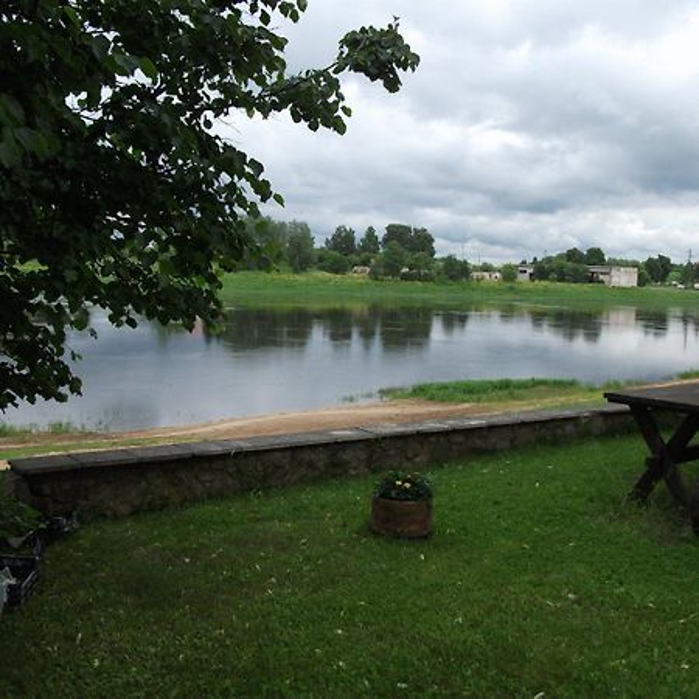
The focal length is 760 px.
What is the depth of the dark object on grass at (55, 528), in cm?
443.4
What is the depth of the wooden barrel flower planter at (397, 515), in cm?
457.0
